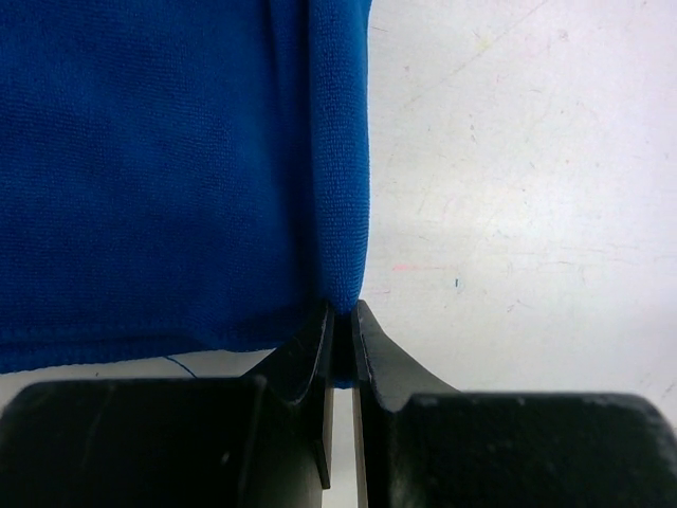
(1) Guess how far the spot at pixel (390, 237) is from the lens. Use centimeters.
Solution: It's 19.1 centimeters away.
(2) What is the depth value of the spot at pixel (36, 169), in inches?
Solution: 4.9 inches.
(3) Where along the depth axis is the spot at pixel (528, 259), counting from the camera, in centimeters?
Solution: 23.4 centimeters or so.
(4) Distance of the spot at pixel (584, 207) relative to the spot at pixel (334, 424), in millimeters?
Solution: I get 193 millimeters.
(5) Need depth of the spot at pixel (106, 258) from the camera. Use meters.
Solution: I'd say 0.135 meters.
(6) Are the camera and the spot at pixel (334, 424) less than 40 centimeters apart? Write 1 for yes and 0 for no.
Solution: 1
